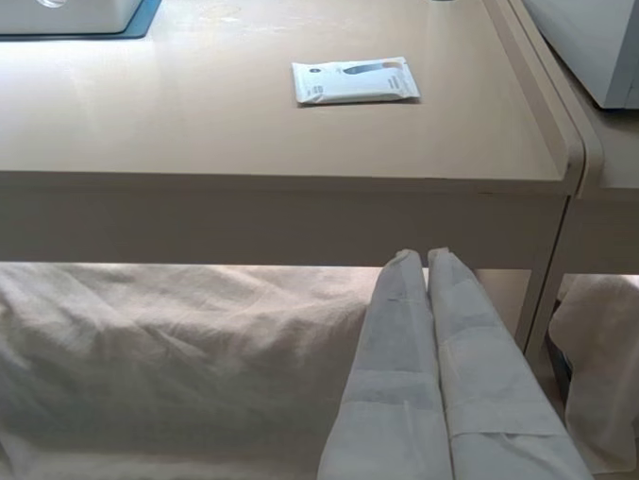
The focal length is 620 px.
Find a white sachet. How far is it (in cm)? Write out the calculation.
Position in the image: (357, 79)
Edges: (295, 85), (412, 78)
Size in pixels = √((412 − 295)² + (85 − 78)²) = 117 px
Actual size ≈ 12.2 cm
Distance = focal length × actual size ÷ size in pixels = 620 × 12.2 ÷ 117 = 64.6 cm
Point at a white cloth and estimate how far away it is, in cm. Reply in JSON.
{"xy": [147, 377], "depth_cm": 85.3}
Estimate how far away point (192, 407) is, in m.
0.866
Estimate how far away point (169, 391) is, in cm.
85.9
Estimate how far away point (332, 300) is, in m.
0.832
